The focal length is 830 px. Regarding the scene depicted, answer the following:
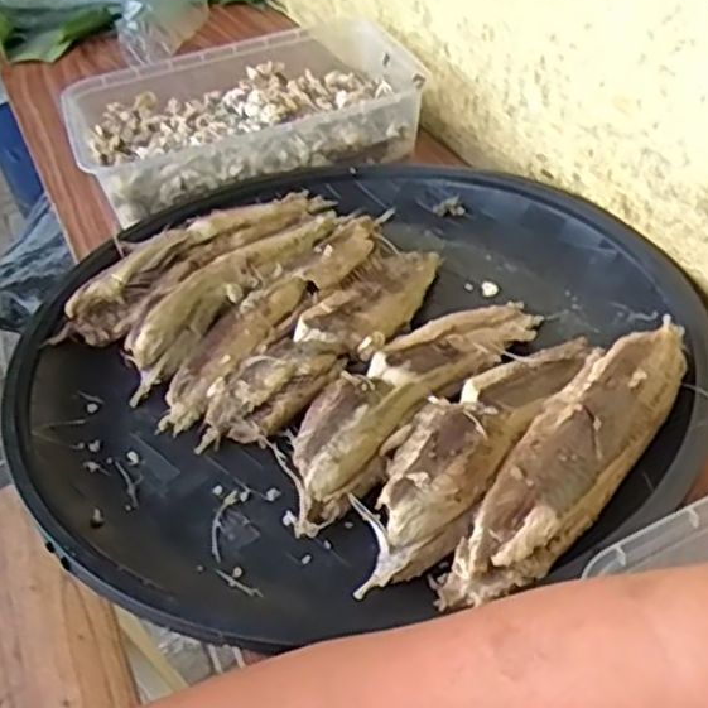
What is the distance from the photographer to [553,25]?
1.671 feet

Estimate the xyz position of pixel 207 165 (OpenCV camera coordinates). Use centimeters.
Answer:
(-10.3, -13.3, 58.8)

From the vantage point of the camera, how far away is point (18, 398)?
1.447ft

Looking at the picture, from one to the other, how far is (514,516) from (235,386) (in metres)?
0.162

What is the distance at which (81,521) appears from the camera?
0.384 metres

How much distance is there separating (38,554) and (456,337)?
540 millimetres

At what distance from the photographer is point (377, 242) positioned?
0.523 metres

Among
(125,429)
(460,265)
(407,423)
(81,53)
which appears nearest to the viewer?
(407,423)

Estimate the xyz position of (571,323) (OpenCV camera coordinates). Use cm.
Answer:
(12.7, -1.8, 48.8)

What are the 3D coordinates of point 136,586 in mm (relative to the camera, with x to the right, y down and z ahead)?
(-90, 96, 342)

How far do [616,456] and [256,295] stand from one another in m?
0.219

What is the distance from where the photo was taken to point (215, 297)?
1.573ft

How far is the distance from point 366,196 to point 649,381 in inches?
10.31

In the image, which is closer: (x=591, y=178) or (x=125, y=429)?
(x=125, y=429)

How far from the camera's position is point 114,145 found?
636 millimetres

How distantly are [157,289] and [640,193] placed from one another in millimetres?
291

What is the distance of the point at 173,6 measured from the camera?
913 mm

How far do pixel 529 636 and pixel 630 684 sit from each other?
1.17 inches

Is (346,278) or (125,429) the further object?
(346,278)

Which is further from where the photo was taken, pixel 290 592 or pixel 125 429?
pixel 125 429

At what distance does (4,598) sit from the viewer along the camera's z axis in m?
0.766

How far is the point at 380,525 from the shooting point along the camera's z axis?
14.14 inches

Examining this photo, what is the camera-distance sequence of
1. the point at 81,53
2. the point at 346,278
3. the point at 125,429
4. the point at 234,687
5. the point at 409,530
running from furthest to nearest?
the point at 81,53, the point at 346,278, the point at 125,429, the point at 409,530, the point at 234,687
